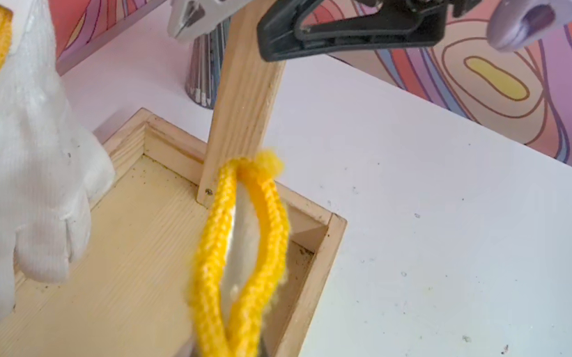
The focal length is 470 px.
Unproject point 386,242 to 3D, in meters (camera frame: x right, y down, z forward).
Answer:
(0.100, 0.057, 0.524)

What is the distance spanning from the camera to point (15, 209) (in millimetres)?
238

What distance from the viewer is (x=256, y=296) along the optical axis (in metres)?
0.09

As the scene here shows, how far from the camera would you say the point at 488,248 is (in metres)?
0.56

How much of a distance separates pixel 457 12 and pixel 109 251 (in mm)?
354

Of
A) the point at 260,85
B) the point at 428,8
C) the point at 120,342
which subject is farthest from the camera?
the point at 120,342

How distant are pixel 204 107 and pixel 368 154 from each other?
21.0cm

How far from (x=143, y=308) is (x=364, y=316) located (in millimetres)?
199

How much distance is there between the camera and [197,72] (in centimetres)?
55.4

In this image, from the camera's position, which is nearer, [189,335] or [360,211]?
[189,335]

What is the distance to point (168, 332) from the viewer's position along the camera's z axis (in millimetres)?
403

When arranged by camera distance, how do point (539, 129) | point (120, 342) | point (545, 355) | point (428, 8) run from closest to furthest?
point (428, 8) < point (120, 342) < point (545, 355) < point (539, 129)

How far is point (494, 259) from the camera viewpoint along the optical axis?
548 millimetres

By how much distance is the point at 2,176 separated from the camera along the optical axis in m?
0.21

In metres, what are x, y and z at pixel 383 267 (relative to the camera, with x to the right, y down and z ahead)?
(0.092, 0.078, 0.504)

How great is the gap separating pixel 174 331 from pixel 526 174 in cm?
48.1

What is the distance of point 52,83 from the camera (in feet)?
0.69

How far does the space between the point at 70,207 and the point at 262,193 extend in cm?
20.5

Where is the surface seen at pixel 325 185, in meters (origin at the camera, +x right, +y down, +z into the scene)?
(0.041, 0.004, 0.551)

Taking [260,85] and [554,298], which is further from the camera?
[554,298]

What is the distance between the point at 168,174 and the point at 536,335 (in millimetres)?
382

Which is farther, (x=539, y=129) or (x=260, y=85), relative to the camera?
(x=539, y=129)

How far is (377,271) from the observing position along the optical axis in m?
0.50
